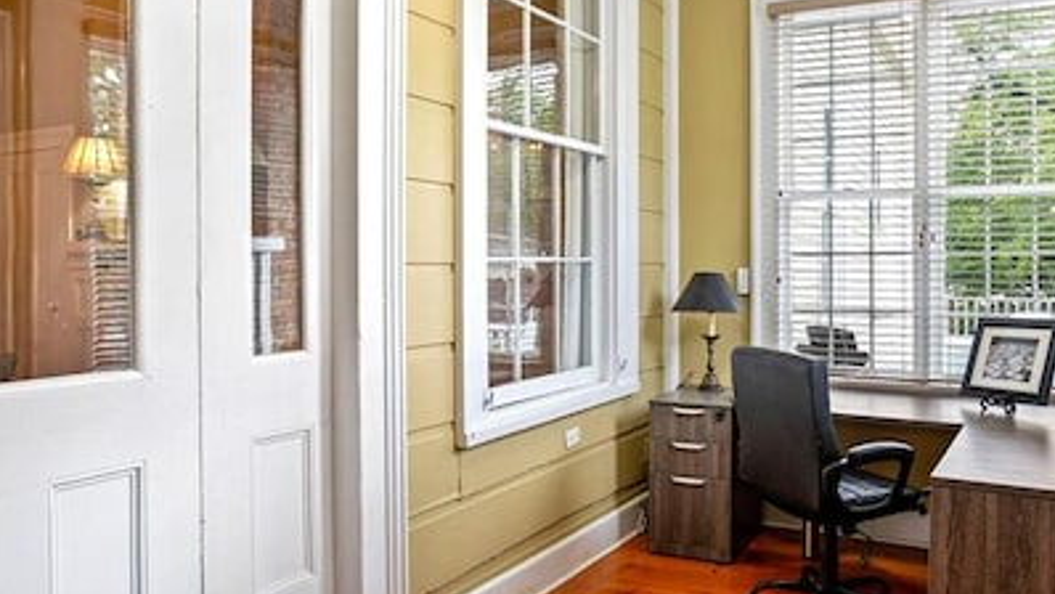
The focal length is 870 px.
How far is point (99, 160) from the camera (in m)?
1.858
